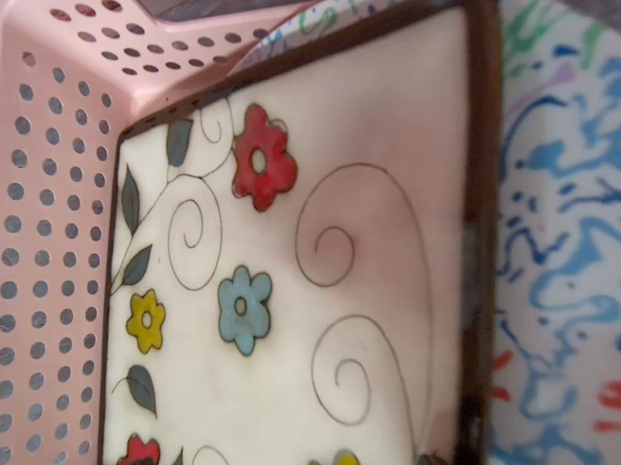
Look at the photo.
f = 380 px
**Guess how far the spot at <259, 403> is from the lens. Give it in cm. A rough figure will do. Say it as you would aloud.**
fifteen centimetres

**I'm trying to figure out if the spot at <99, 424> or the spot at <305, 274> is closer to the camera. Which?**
the spot at <305, 274>

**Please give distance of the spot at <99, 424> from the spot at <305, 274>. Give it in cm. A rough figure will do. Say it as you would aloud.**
eighteen centimetres

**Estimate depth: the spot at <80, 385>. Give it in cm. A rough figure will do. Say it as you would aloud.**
twenty-one centimetres

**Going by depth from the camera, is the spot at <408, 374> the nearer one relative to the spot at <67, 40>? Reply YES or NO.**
YES

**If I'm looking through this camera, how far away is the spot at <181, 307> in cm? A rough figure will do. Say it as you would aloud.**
nineteen centimetres

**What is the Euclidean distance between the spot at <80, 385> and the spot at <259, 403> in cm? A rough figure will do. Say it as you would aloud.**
thirteen centimetres

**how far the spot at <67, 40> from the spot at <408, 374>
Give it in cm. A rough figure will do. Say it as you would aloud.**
twenty-one centimetres

